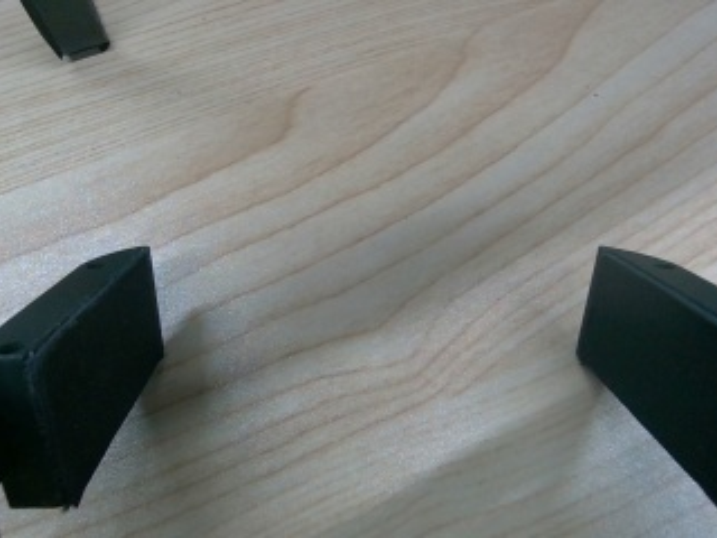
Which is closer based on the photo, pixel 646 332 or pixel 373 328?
pixel 646 332

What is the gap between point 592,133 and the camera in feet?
0.422

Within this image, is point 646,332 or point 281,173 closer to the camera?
point 646,332

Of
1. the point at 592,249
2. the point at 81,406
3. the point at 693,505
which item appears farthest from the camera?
the point at 592,249

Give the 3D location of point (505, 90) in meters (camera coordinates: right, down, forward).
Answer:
(0.039, -0.048, 0.133)

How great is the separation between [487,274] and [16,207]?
0.109m

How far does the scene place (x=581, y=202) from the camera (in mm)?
119

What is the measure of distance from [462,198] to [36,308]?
0.295ft

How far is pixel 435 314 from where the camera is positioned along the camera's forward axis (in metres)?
0.105

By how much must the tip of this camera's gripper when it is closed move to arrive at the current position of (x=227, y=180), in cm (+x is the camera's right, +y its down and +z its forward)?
(-3.5, -2.8, 0.2)

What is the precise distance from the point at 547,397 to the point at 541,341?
0.012 metres

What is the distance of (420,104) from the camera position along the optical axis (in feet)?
0.421

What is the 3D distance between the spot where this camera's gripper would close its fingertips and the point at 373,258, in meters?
0.010

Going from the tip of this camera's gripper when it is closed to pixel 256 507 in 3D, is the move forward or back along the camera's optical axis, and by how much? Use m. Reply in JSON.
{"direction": "back", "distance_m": 0.027}

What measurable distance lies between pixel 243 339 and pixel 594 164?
0.313 ft

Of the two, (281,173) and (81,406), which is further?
(281,173)

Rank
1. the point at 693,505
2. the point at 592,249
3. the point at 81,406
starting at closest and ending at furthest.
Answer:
the point at 81,406
the point at 693,505
the point at 592,249

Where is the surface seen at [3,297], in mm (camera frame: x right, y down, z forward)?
(-76, 6, 98)

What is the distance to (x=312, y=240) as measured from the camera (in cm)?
11.0

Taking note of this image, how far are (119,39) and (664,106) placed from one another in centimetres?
14.9

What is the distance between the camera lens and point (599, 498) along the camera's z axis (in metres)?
0.092

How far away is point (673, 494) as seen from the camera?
0.093 meters

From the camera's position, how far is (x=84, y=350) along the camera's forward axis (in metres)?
0.066

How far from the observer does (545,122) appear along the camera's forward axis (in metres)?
0.129

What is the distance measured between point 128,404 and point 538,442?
2.96 inches

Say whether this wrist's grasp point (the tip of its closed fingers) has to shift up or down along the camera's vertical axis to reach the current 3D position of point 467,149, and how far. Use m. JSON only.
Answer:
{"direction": "up", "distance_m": 0.037}

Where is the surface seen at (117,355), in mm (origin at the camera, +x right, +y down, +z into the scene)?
(-38, 14, 74)
